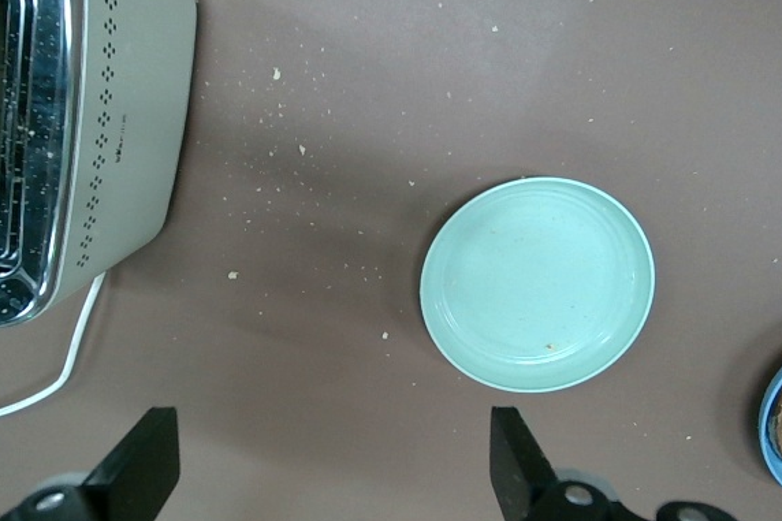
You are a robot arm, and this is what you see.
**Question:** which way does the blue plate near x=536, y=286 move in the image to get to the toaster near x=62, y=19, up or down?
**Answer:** up

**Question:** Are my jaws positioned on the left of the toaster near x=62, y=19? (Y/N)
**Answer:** N

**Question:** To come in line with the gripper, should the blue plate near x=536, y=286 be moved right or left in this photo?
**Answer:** left

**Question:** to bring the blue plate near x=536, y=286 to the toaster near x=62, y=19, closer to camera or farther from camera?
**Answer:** closer

